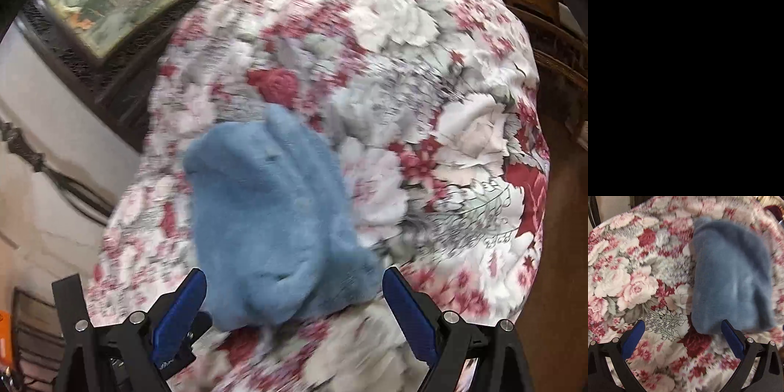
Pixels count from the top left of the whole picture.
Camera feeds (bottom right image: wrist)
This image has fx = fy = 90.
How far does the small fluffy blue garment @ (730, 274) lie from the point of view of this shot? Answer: That's 4.8 in.
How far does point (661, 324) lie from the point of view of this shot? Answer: That's 6.1 in.
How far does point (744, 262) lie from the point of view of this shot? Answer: That's 5.0 in.
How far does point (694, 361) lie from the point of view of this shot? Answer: That's 4.8 in.
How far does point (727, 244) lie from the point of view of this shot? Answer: That's 5.4 in.
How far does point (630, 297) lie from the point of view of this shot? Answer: That's 6.5 in.
